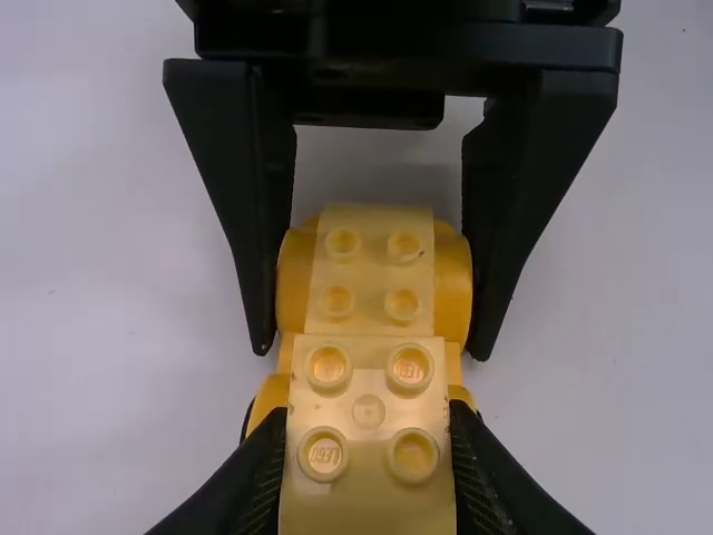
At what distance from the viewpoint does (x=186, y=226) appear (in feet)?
0.550

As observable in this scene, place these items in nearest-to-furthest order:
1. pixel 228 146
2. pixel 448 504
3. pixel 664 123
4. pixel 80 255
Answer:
pixel 448 504, pixel 228 146, pixel 80 255, pixel 664 123

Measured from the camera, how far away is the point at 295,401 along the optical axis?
86mm

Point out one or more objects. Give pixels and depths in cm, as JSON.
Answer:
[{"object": "block", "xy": [368, 447], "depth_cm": 8.2}]

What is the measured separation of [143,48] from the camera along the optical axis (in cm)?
21.9

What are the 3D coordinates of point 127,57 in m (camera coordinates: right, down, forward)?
(-0.120, -0.108, 0.216)

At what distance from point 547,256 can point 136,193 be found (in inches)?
6.41

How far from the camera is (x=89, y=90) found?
0.205 meters

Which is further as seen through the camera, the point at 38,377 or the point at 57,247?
the point at 57,247

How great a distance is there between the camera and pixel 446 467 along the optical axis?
81mm

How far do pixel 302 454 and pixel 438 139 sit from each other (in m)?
0.146

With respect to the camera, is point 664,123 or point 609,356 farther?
point 664,123

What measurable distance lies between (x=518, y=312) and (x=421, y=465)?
84mm

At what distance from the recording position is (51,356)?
144 mm

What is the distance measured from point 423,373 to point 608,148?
0.495ft

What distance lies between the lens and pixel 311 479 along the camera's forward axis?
0.259 ft

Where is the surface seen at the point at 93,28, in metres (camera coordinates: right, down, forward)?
(-0.144, -0.128, 0.227)

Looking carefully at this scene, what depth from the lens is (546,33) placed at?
0.294ft
